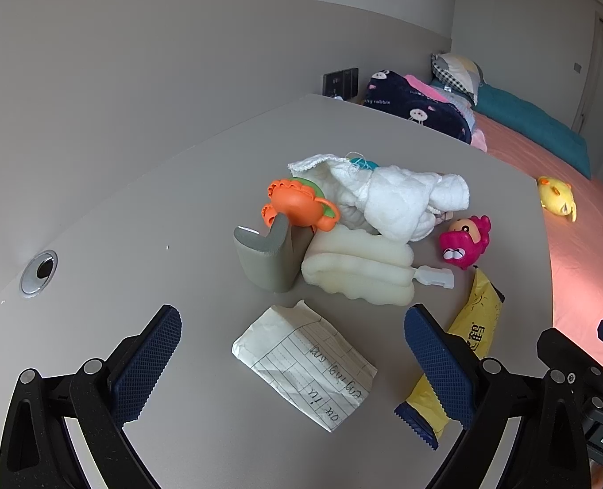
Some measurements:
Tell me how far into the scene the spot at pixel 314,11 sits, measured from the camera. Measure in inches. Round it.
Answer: 16 in
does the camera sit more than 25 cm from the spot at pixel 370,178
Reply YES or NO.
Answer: NO
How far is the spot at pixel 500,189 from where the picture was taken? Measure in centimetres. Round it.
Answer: 31 cm
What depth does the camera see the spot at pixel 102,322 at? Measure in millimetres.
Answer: 171 mm
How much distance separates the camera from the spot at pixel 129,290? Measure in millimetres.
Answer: 194 mm
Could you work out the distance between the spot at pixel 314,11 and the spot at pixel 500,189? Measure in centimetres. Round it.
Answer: 47 cm
